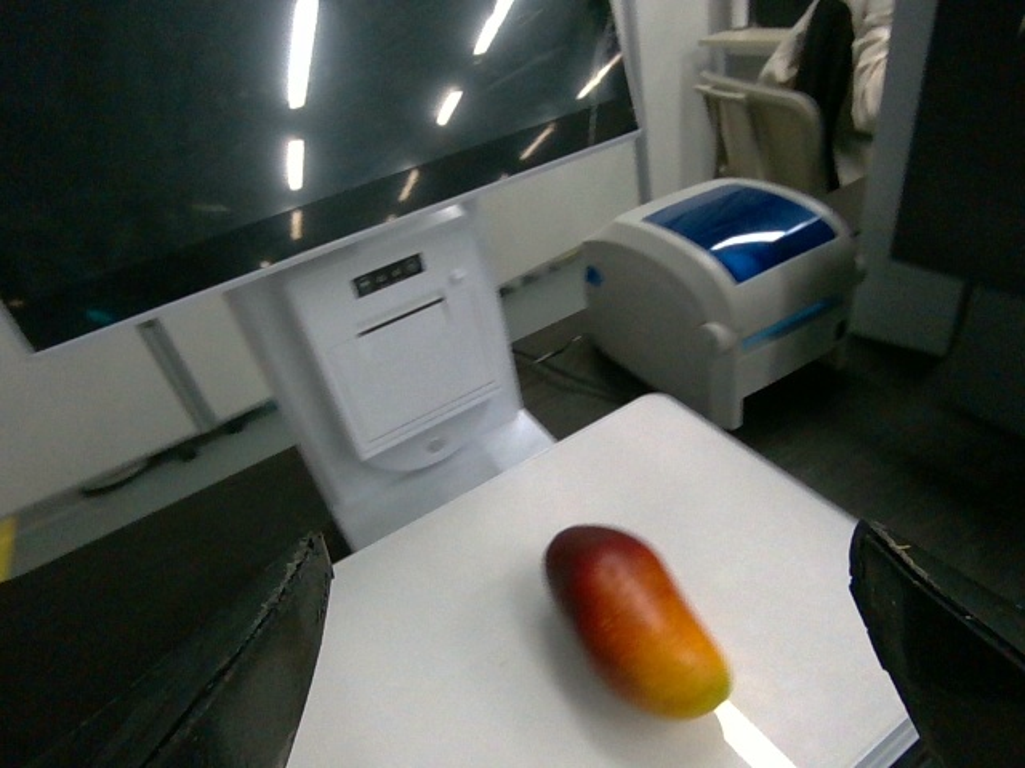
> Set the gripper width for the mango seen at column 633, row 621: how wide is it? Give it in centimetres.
About 5.6 cm across.
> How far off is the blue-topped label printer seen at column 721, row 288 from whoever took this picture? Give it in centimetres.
Approximately 53.4 cm.
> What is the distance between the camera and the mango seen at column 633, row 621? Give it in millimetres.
Looks like 311 mm.
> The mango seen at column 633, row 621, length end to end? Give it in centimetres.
I'd guess 11.4 cm.
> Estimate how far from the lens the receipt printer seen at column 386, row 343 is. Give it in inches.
Approximately 17.0 in.
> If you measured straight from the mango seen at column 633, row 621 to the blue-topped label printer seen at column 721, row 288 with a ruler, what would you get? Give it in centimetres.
The distance is about 31.9 cm.
